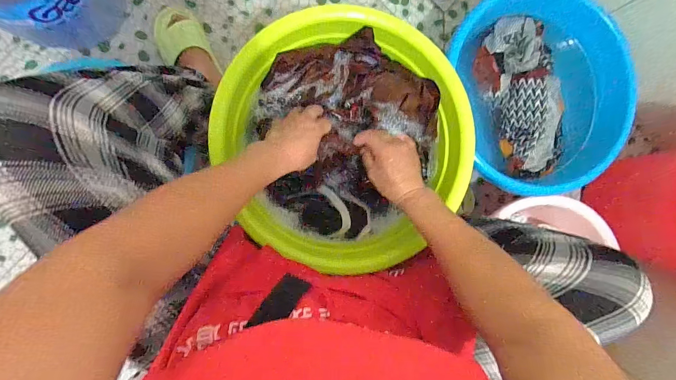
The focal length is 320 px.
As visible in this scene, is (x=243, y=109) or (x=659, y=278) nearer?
(x=243, y=109)

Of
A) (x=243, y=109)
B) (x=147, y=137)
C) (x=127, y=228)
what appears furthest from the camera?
(x=243, y=109)

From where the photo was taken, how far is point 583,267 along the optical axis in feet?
1.268

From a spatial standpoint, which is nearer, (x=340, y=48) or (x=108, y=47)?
(x=340, y=48)

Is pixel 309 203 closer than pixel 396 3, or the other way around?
pixel 309 203

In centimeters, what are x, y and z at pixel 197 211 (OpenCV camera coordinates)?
(-13.5, 2.1, 31.2)

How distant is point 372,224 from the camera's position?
55.3 cm

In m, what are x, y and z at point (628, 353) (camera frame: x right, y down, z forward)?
(0.744, 0.419, 0.831)

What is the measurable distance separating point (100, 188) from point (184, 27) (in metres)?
0.530

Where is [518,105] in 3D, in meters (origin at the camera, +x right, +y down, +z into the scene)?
(0.401, -0.187, 0.720)

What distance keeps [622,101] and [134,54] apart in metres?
1.087

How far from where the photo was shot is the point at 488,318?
0.319 meters

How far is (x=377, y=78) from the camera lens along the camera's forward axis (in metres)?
0.528

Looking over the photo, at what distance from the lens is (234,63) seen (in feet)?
1.490

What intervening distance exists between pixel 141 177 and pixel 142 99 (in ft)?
0.456

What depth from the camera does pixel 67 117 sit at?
1.065 ft

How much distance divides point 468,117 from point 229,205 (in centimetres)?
37.7

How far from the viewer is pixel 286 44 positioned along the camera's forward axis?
0.492 meters

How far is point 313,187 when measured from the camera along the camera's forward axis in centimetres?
54.6

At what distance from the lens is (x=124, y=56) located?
0.740 metres

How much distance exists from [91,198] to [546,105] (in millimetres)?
822

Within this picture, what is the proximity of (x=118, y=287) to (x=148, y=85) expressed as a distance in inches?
12.95

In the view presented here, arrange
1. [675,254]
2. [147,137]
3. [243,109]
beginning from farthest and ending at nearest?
[675,254]
[243,109]
[147,137]
